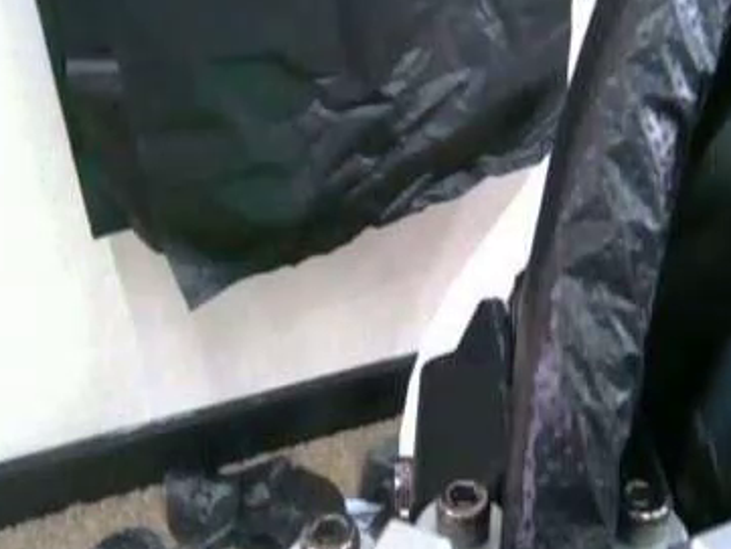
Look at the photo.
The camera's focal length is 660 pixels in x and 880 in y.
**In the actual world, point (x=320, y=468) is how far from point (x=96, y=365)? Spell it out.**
Nineteen centimetres

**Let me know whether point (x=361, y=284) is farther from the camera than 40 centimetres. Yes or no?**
Yes

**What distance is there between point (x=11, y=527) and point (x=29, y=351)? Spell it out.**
Thirteen centimetres

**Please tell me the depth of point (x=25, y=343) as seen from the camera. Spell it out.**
Forty-eight centimetres

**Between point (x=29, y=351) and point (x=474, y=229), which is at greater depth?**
Point (x=474, y=229)

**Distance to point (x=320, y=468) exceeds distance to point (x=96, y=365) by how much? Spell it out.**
Eight centimetres

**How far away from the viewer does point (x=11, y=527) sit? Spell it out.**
Fifty-four centimetres

